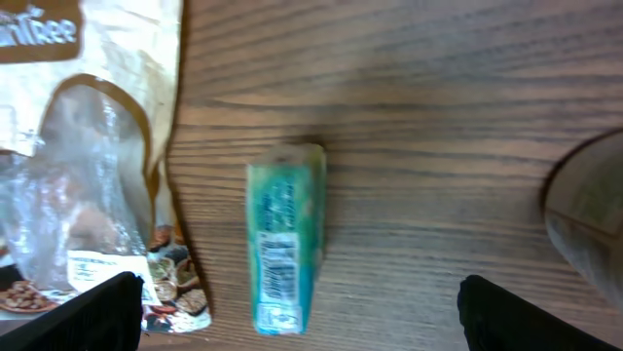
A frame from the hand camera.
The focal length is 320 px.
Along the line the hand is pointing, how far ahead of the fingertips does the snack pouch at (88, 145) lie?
8.3 centimetres

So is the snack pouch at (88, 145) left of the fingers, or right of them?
left

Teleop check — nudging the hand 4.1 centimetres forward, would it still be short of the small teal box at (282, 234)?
no

